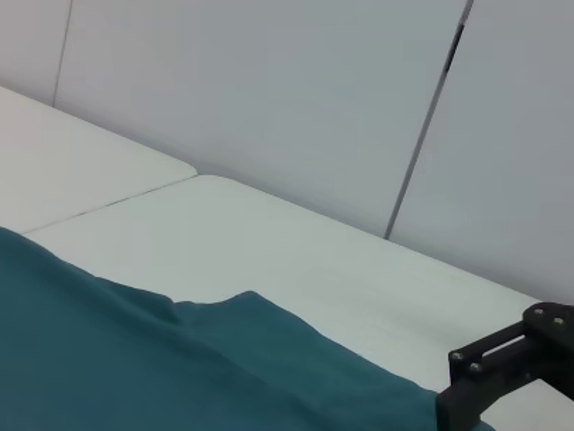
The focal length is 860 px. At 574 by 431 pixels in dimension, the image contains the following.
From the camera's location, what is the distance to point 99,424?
0.384 meters

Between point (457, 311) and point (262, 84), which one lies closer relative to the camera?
point (457, 311)

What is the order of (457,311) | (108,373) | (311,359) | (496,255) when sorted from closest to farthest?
(108,373)
(311,359)
(457,311)
(496,255)

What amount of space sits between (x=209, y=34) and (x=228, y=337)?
0.418 metres

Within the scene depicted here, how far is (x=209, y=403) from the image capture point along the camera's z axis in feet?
1.398

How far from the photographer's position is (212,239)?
2.226ft

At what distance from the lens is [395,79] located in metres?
0.787

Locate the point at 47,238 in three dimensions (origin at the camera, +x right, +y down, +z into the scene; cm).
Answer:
(-16.5, 1.6, 59.0)

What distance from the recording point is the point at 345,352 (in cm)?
54.3

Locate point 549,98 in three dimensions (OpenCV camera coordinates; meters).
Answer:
(0.221, -0.099, 0.744)

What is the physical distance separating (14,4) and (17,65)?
0.204ft

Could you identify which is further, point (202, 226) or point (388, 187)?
point (388, 187)

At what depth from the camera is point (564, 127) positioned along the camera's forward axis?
74.5cm

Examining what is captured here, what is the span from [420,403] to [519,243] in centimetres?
31.6

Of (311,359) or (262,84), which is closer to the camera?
(311,359)

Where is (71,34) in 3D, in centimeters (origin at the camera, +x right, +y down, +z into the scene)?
(-22.2, -18.6, 89.0)

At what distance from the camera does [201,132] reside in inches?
34.02

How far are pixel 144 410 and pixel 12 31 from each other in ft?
2.054

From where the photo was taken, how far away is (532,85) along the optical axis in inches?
29.42

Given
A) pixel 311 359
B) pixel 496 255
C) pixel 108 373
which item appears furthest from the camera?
pixel 496 255

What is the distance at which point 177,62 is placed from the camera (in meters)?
0.857

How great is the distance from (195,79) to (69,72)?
14.5 centimetres

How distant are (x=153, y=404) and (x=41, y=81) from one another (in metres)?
0.589
